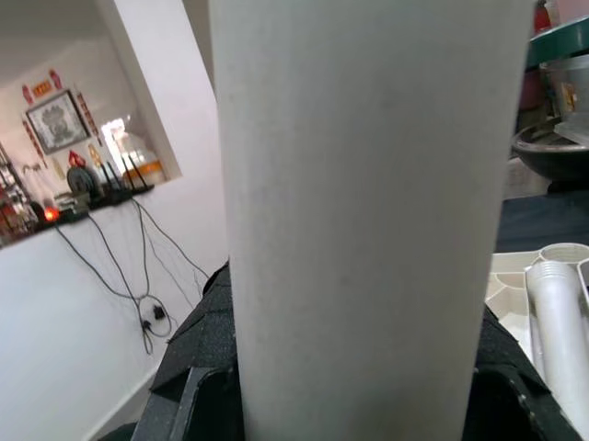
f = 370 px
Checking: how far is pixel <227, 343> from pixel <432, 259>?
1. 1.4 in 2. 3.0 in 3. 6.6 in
1.
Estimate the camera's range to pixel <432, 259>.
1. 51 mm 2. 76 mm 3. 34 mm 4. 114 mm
1.
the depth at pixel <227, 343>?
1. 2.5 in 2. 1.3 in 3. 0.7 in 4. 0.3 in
1.
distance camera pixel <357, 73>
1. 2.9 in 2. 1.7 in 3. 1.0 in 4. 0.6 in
2.
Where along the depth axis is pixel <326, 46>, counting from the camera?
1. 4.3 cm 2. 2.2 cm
1.
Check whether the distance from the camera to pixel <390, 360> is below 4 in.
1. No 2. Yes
2.
